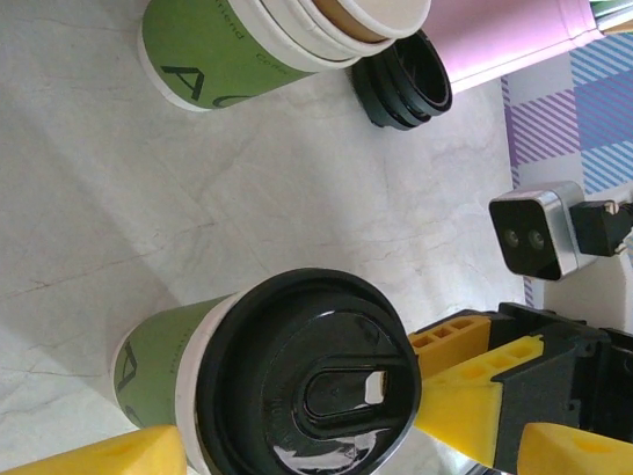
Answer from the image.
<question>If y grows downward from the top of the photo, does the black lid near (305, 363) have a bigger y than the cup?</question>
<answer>Yes.</answer>
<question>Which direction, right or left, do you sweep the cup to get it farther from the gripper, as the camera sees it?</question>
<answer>Left.</answer>
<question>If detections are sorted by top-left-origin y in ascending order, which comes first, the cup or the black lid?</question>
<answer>The cup.</answer>
